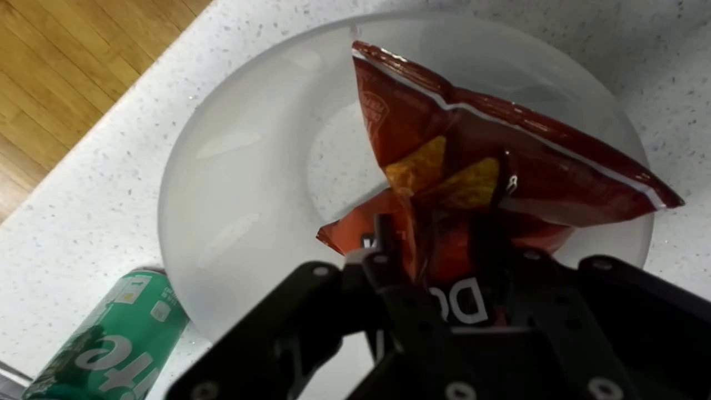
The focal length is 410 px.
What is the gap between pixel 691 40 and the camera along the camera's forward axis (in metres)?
0.206

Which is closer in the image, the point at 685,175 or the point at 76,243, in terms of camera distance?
the point at 685,175

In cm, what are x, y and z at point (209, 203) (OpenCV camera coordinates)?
(-7.1, 0.4, 19.3)

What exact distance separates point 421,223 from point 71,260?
0.897ft

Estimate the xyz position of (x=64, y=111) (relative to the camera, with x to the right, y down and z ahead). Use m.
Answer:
(-0.848, -0.240, 1.165)

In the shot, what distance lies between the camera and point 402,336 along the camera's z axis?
8.4cm

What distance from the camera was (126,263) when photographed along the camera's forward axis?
0.962 ft

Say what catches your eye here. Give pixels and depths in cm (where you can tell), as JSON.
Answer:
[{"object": "creased packet", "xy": [522, 150]}, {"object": "bowl", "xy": [238, 166], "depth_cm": 20.9}]

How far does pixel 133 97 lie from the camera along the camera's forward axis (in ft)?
0.764

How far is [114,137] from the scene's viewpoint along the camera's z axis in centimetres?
24.5

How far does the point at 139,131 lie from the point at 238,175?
0.080 m

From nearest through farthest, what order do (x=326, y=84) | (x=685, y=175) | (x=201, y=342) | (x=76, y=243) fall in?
(x=326, y=84)
(x=685, y=175)
(x=76, y=243)
(x=201, y=342)

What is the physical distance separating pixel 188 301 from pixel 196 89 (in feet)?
0.385

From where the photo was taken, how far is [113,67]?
110.3 cm

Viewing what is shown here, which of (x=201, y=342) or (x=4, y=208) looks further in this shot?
(x=4, y=208)

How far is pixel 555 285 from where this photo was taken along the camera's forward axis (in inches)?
4.04

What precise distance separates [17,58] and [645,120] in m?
1.421

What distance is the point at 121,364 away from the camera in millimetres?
229
